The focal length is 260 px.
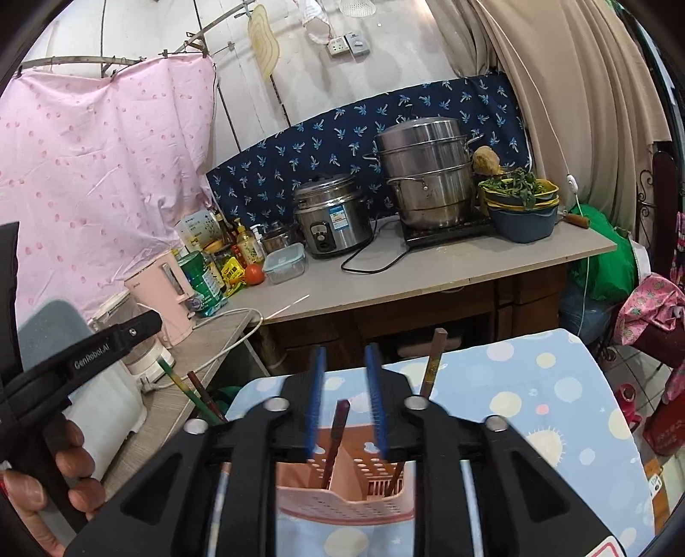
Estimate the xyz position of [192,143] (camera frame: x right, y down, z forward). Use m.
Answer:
(-0.703, -0.667, 0.942)

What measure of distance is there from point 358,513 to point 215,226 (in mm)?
1285

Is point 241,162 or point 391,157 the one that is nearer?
point 391,157

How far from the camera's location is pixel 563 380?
280mm

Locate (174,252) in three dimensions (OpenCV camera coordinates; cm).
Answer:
(-69.3, -14.4, 91.4)

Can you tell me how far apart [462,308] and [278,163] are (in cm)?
94.3

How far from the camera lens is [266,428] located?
65 mm

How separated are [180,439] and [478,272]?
2.076 ft

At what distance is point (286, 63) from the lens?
2.937ft

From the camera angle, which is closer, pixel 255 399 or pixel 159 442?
pixel 159 442

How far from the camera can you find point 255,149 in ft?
3.38

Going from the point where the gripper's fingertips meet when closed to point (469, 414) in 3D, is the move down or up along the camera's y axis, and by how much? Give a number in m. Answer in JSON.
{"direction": "down", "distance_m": 0.142}

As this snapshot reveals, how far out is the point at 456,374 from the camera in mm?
387

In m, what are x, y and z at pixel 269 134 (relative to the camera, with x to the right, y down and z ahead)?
(-0.358, -0.735, 1.087)

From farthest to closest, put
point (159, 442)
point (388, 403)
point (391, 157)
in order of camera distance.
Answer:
point (391, 157) > point (159, 442) > point (388, 403)

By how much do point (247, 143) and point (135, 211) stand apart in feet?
2.15

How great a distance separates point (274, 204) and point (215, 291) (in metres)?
0.54

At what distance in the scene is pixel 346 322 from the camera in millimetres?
814

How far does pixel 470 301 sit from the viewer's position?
2.356ft

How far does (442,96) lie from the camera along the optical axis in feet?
2.67

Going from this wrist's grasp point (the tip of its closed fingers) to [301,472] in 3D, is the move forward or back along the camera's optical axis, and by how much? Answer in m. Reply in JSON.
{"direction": "forward", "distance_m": 0.119}

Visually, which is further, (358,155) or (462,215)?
(358,155)

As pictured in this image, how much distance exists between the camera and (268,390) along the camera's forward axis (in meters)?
0.50

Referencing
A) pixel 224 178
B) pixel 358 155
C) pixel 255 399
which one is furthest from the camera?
pixel 224 178

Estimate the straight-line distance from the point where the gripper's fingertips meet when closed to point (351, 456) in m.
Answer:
0.18

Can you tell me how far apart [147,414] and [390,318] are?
2.250ft

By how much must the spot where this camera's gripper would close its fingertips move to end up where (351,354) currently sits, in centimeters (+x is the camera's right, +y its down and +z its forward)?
(2.4, 19.1, 75.4)
